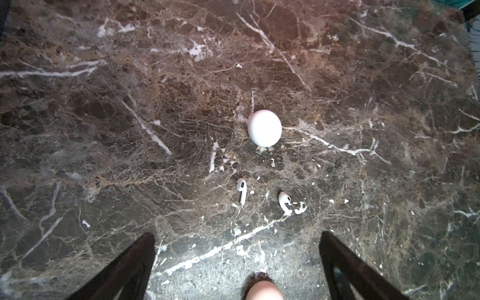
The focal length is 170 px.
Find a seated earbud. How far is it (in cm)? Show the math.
Location: (240, 182)
Edges: (240, 178), (243, 204)
Span in pixels = √((243 - 240)² + (204 - 178)²) = 26 px
True span ≈ 3.3 cm
Depth = focal length × true span / span in pixels = 170 × 3.3 / 26 = 21.6 cm
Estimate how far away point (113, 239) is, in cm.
18.5
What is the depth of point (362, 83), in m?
0.32
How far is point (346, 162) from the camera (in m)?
0.28
